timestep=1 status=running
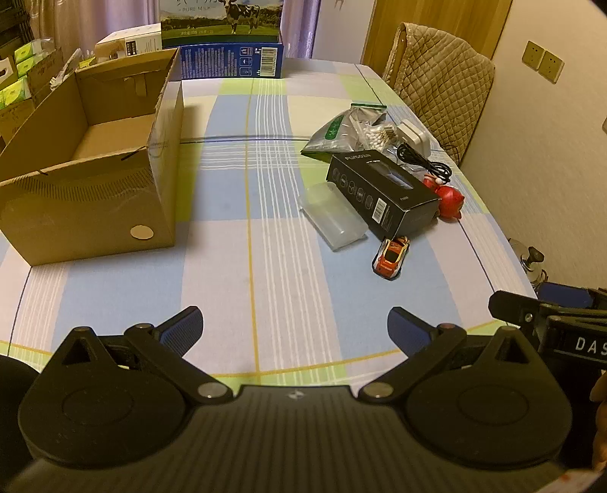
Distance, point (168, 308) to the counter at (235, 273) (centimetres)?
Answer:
7.7
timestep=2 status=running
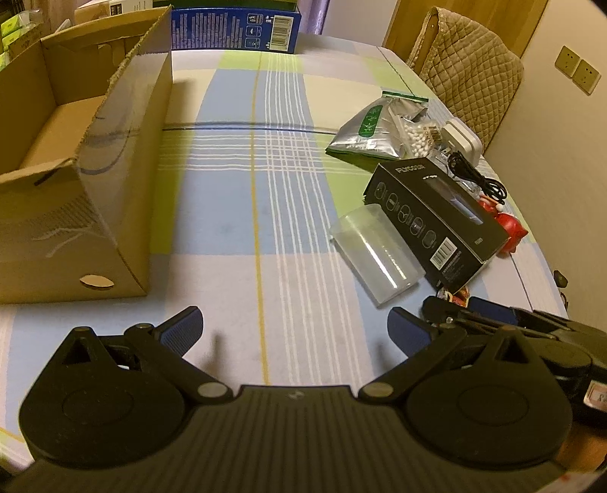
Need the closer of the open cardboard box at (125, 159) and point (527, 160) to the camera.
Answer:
open cardboard box at (125, 159)
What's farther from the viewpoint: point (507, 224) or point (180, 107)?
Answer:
point (180, 107)
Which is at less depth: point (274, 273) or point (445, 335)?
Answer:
point (445, 335)
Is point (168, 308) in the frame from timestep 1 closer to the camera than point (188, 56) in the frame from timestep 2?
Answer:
Yep.
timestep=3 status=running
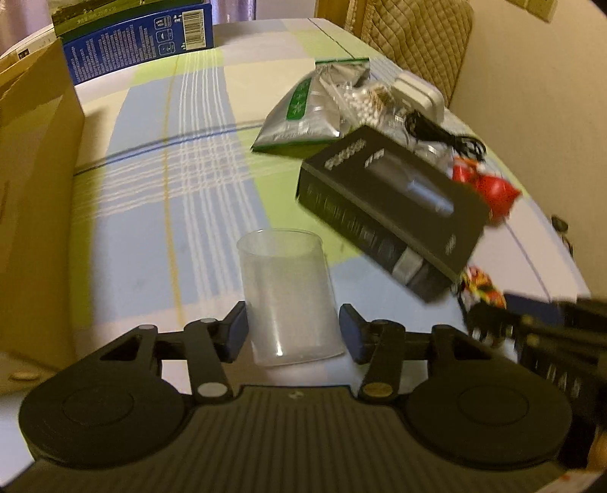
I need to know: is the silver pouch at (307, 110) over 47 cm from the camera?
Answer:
Nope.
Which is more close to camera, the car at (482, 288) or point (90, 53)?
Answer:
car at (482, 288)
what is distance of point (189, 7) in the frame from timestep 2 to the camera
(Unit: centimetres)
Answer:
35.9
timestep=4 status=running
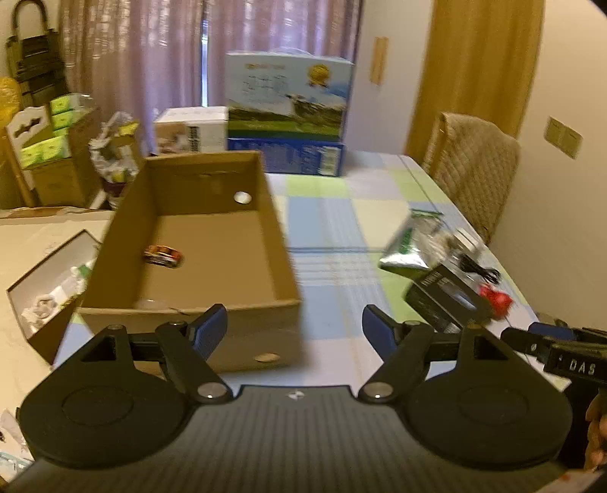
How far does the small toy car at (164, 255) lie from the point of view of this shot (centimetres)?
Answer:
41.5
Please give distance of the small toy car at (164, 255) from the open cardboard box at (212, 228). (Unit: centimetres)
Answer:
11.7
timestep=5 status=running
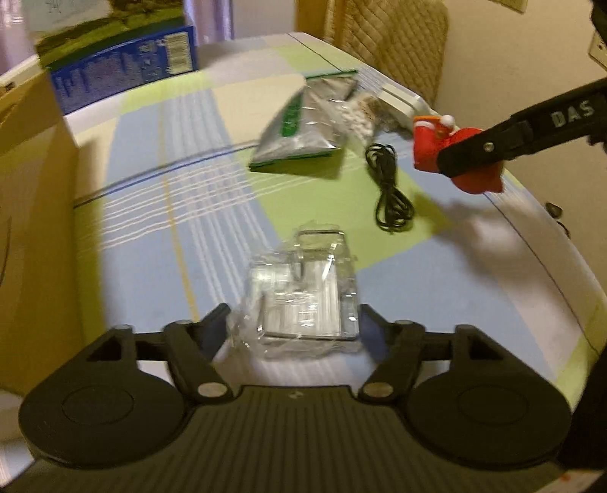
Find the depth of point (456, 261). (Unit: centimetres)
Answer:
20.5
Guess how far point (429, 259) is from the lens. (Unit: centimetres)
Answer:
20.6
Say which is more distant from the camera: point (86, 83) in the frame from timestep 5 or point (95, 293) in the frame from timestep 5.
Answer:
point (86, 83) in the frame from timestep 5
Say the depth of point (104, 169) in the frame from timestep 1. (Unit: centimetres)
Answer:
18.8
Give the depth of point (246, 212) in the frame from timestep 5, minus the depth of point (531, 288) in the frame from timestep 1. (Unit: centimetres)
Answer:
-7.8
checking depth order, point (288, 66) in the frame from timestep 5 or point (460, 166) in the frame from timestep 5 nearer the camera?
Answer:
point (460, 166) in the frame from timestep 5
